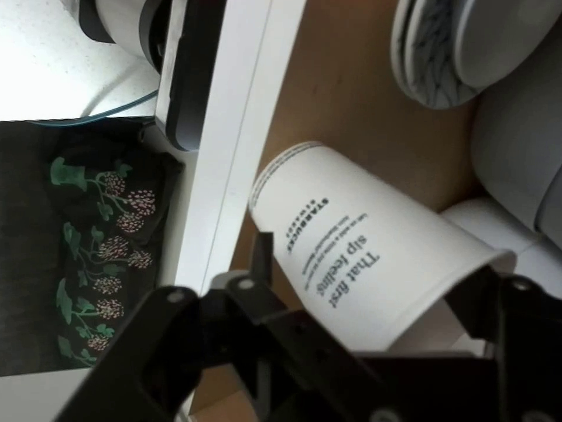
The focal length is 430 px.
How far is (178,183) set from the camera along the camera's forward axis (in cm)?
111.9

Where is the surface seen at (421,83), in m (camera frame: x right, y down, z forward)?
(0.058, -0.052, 0.178)

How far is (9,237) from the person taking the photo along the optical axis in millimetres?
1215

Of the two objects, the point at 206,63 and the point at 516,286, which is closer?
the point at 516,286

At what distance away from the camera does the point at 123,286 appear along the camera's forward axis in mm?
1231

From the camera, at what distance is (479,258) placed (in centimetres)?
13.6

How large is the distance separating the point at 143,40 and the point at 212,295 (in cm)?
45.2

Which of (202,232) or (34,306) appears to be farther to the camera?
(34,306)

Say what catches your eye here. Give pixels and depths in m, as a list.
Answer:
- bowls (542, 134): 0.221 m

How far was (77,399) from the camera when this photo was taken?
0.081 m

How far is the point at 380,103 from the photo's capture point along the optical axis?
21.1 centimetres

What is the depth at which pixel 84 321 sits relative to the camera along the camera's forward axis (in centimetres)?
131.0

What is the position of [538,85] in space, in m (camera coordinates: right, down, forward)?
(0.132, -0.064, 0.221)

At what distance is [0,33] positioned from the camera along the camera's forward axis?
57.1 cm

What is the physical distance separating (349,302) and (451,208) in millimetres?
226

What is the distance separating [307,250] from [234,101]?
3.14 inches

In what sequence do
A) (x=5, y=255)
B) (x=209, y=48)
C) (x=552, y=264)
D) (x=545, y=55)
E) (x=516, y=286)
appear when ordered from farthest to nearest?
(x=5, y=255) → (x=209, y=48) → (x=552, y=264) → (x=545, y=55) → (x=516, y=286)

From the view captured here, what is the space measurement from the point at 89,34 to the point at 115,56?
72mm
